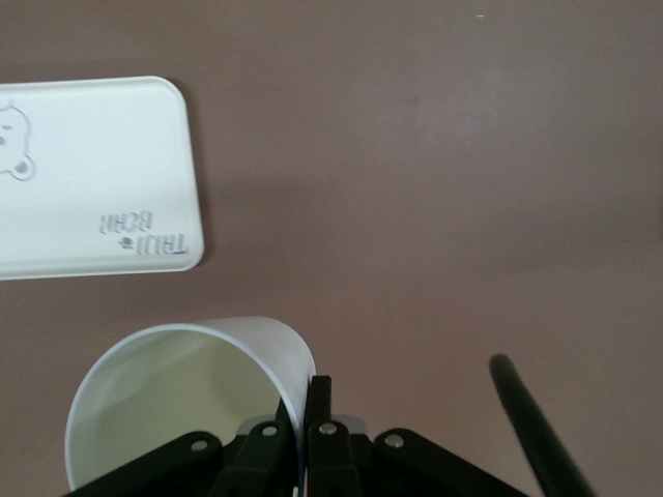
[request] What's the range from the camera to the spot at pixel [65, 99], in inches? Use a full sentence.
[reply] Looking through the camera, the spot at pixel [65, 99] is about 17.5 in away.
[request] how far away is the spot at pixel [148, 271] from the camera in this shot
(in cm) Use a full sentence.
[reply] Along the camera's viewing axis, the spot at pixel [148, 271] is 49.5 cm out.
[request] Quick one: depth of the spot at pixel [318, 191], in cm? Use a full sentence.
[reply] The spot at pixel [318, 191] appears at a camera distance of 47.0 cm.
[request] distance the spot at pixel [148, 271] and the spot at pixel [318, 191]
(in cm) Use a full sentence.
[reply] The spot at pixel [148, 271] and the spot at pixel [318, 191] sit about 23.4 cm from each other.
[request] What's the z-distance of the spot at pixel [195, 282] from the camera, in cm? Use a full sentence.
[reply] The spot at pixel [195, 282] sits 49.9 cm from the camera.
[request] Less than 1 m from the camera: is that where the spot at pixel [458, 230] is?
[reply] Yes
